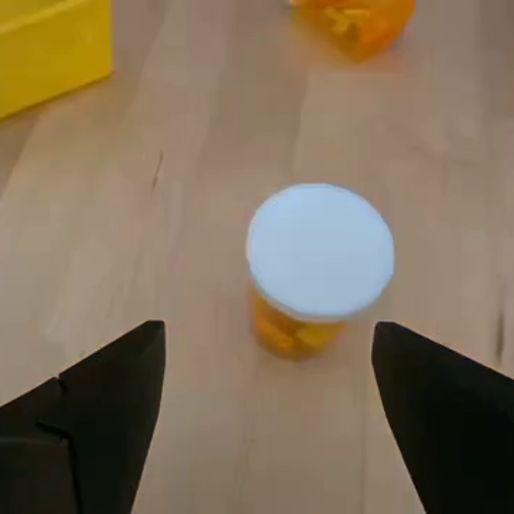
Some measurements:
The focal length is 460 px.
Input: How far are the tips of the gripper jaws from the white cap?
Output: 5.0 centimetres
